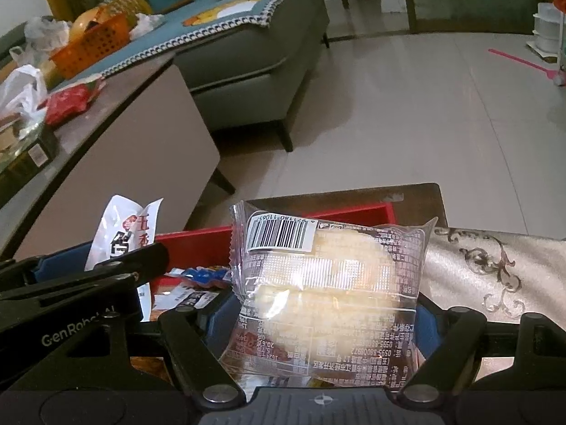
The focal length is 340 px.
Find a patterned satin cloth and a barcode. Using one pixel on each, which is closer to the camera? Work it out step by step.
Patterned satin cloth: at (499, 275), depth ≈ 27.9 cm
Barcode: at (269, 231), depth ≈ 12.7 cm
Compare the depths: 12.7 < 27.9
Closer to the camera: barcode
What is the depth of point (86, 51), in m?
0.815
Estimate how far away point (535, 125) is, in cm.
82.0
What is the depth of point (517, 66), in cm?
107.9
